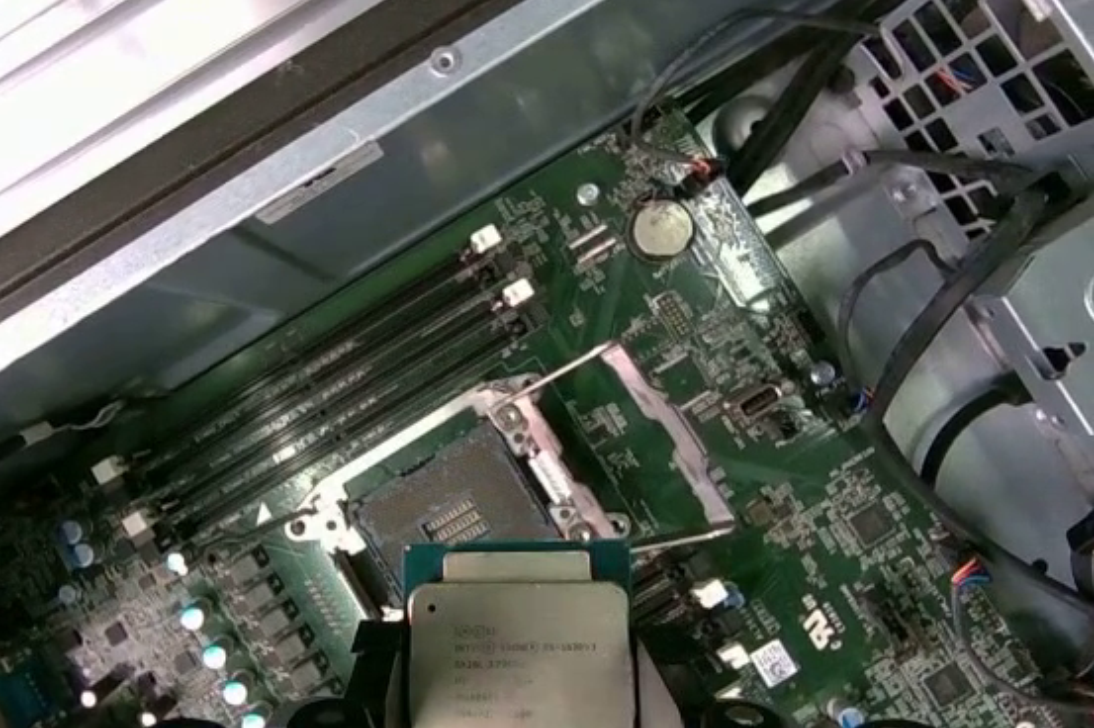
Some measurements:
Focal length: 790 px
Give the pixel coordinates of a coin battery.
(661, 232)
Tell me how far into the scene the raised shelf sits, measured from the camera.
I can't see the raised shelf here.
